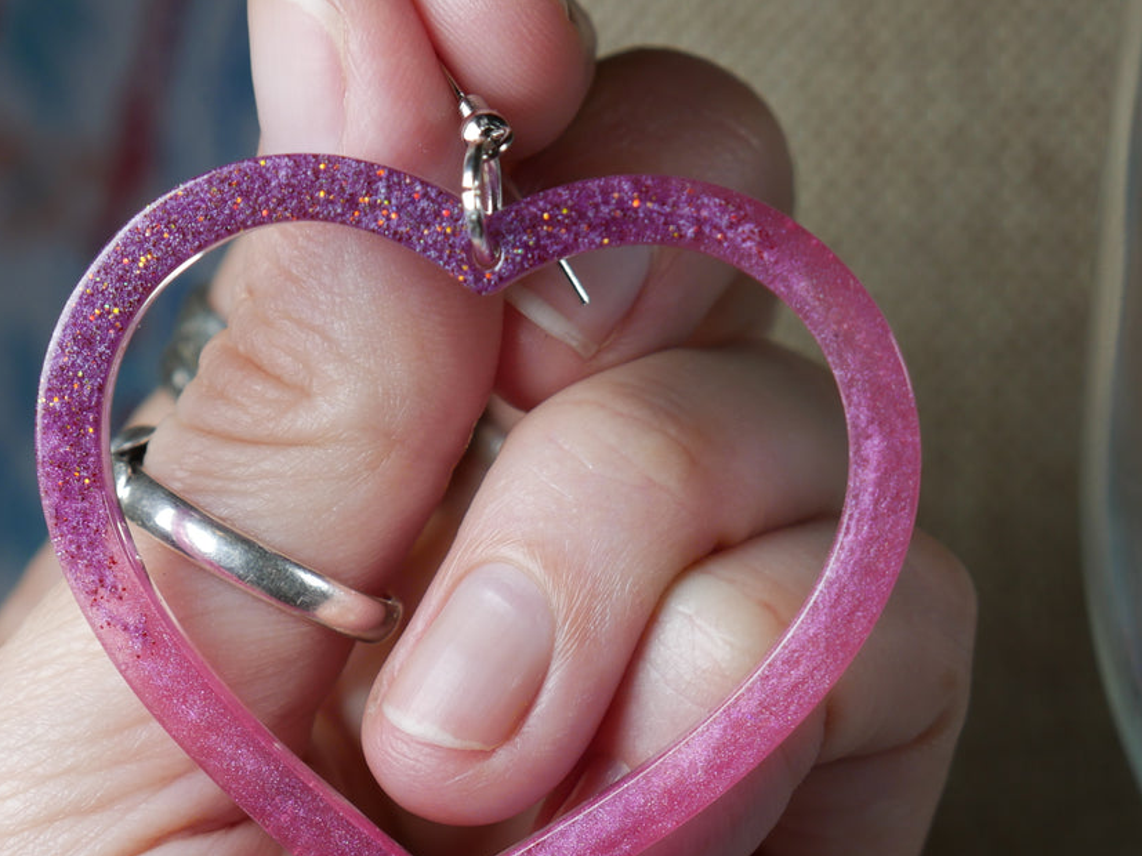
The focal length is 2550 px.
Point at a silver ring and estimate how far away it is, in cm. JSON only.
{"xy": [240, 551], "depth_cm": 16.1}
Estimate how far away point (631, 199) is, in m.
0.16
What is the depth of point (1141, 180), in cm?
17.2
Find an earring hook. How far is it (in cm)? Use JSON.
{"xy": [488, 178], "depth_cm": 15.8}
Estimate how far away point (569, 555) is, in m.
0.17
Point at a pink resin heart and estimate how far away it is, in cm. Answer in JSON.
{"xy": [517, 251], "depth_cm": 15.8}
